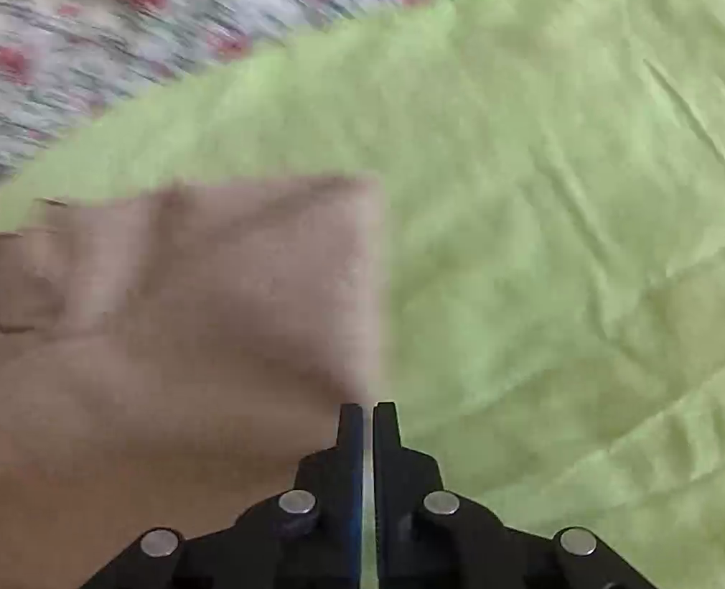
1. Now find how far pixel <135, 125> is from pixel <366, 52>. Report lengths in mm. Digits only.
181
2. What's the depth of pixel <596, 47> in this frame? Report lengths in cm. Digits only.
19.5
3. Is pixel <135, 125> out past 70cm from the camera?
No.
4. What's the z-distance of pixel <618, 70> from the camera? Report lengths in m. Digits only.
0.182
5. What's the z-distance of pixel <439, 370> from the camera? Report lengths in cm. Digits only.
14.7
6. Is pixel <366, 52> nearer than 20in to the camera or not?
Yes.
